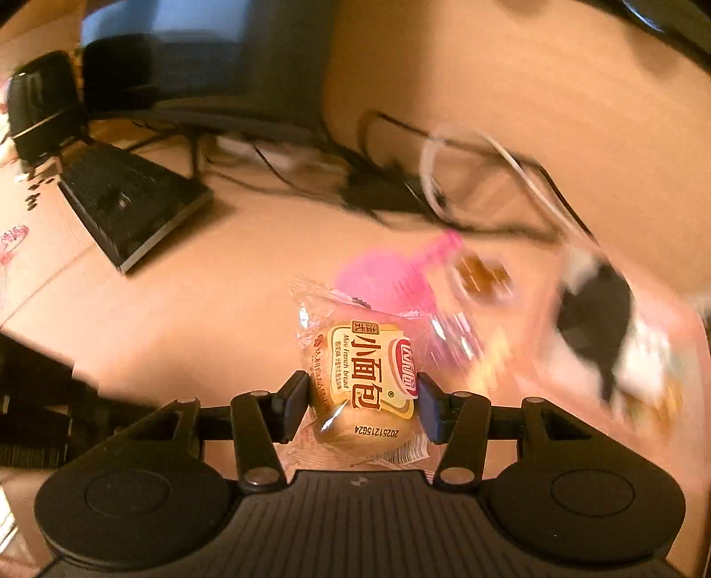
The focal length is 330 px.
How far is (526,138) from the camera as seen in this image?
29.8 centimetres

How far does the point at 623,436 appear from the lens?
17.5cm

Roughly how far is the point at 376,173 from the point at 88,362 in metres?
0.374

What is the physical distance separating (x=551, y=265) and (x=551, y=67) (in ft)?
0.742

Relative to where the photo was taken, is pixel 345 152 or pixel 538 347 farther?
pixel 345 152

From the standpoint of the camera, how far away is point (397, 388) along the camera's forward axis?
123 millimetres

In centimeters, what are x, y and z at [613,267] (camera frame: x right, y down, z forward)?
(22.0, -3.1, 22.7)

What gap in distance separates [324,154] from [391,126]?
0.375 ft

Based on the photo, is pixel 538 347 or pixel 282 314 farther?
pixel 282 314

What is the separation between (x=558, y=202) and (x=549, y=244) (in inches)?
2.43

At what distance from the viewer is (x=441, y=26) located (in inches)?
10.35

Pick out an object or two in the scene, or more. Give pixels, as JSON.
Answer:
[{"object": "black speaker", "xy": [40, 102]}]

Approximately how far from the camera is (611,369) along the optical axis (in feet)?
0.692

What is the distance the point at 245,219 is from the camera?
1.171 feet

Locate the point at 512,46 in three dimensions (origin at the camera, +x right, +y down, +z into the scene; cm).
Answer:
(15.5, -26.5, 23.9)

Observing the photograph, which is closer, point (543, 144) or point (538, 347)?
point (538, 347)

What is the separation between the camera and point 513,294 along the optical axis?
0.995 feet

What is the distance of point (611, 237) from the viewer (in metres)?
0.298
